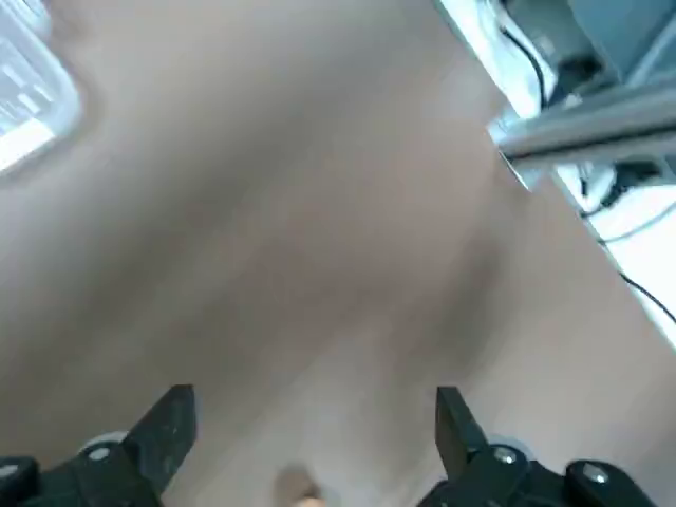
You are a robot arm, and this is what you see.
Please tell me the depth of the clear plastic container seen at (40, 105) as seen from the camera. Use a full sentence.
The camera is separated from the clear plastic container seen at (40, 105) by 28.8 centimetres.

